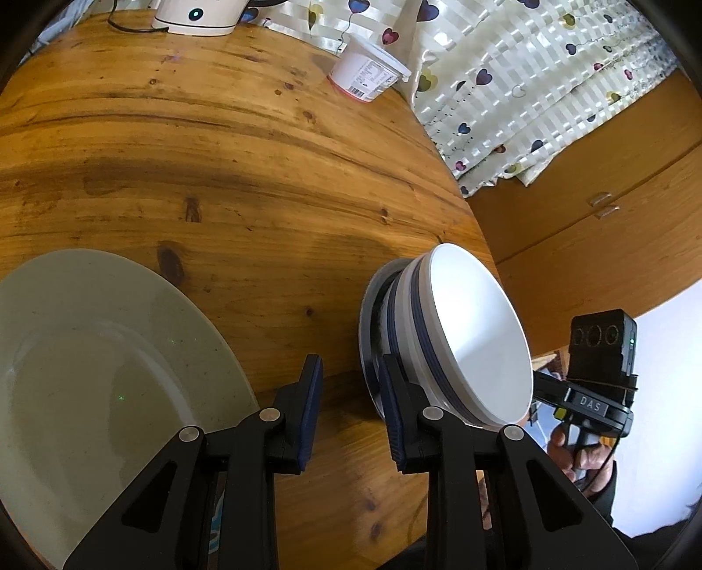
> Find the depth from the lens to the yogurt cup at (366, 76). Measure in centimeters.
30.3 centimeters.
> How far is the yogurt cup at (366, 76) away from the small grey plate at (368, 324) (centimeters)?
37.8 centimeters.
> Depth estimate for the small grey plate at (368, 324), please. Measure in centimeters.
13.6 centimeters.
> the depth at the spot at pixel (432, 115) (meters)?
0.631 meters.
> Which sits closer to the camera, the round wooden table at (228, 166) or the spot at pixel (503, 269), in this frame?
The round wooden table at (228, 166).
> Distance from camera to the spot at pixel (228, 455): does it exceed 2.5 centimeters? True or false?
True.
